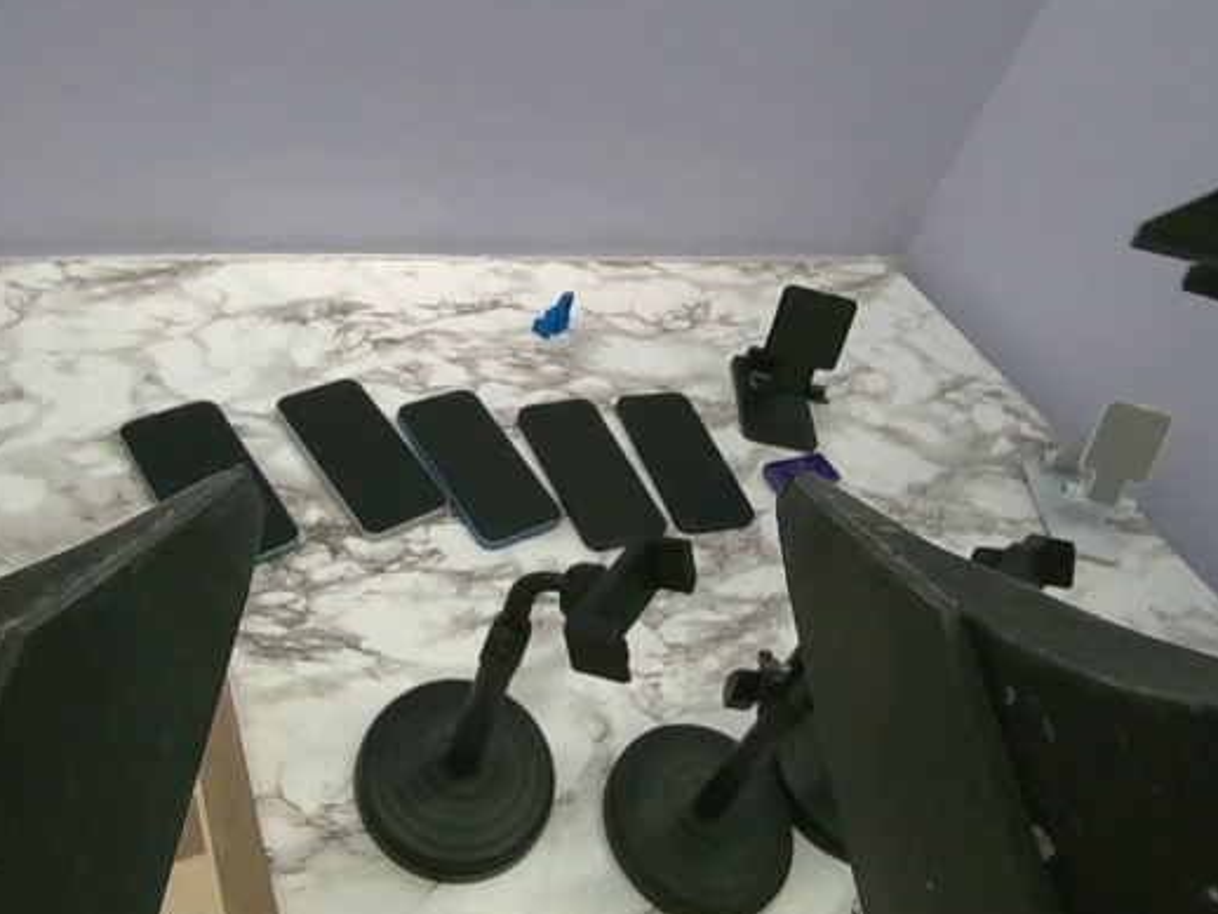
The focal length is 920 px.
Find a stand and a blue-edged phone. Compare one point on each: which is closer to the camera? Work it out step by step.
Stand: pixel (777, 391), depth ≈ 83.5 cm
Blue-edged phone: pixel (464, 447), depth ≈ 71.0 cm
Compare the depths: 71.0 < 83.5
Answer: blue-edged phone
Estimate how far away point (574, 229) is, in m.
0.965
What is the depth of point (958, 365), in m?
1.000
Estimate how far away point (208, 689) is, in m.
0.127
